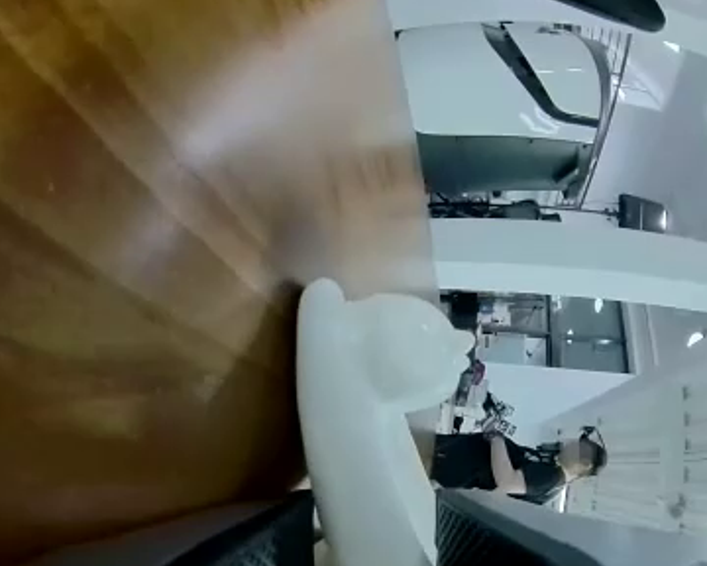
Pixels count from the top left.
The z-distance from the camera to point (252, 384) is 85 mm.
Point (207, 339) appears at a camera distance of 71 mm.
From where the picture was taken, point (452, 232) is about 1235 mm away.
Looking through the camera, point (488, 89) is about 1000 mm away.
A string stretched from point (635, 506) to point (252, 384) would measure 3916 mm.
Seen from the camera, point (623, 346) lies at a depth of 4556 mm.
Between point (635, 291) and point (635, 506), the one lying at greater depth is point (635, 506).
